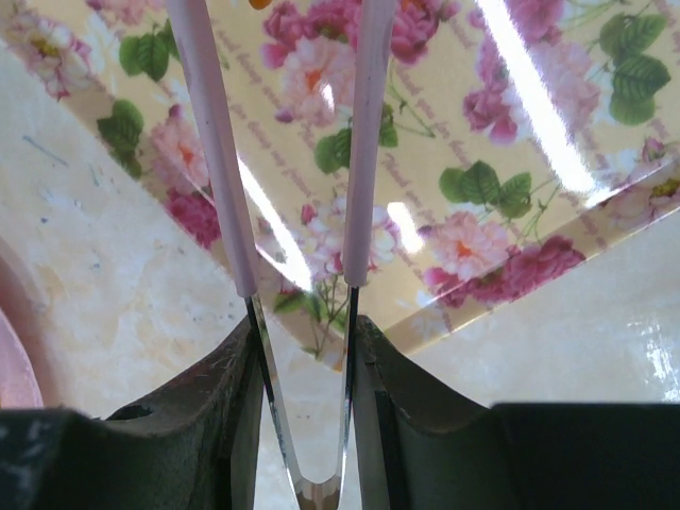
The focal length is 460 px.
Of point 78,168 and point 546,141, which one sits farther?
point 78,168

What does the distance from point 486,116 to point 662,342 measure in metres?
0.130

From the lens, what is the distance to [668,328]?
0.201 meters

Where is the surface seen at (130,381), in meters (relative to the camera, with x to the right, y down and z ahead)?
(-0.129, 0.078, 0.277)

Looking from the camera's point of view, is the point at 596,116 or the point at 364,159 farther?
the point at 596,116

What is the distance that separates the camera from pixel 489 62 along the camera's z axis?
162mm

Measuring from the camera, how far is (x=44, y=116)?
0.205 meters

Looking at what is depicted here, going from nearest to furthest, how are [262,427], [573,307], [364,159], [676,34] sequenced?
[364,159]
[676,34]
[573,307]
[262,427]

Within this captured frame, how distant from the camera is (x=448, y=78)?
0.544 ft

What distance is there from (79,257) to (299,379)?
0.442 ft

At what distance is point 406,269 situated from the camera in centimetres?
20.5

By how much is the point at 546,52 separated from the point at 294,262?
12.9 cm

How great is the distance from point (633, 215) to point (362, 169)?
115 mm

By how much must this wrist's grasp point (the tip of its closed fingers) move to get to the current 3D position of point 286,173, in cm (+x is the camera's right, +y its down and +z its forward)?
(-1.4, -5.6, 4.4)

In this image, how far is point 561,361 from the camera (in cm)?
21.8

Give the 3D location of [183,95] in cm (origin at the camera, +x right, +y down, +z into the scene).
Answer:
(-6.4, -6.5, 18.5)

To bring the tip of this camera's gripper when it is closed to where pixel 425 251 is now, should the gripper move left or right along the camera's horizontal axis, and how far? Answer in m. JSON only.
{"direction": "right", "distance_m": 0.046}

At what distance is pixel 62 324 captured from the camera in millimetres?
264

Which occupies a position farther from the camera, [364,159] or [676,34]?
[676,34]

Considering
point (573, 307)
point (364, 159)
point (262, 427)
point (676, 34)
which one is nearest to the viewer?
point (364, 159)

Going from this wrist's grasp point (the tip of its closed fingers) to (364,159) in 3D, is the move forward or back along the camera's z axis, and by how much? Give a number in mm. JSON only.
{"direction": "back", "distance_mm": 36}

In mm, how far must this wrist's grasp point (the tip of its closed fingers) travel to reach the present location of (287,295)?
73

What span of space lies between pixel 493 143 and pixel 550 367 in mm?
114

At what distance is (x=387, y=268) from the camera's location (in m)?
0.206

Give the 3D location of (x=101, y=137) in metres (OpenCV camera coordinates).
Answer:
(-0.099, -0.049, 0.187)

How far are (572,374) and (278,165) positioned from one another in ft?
0.550

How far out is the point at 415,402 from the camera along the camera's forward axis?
0.259 ft
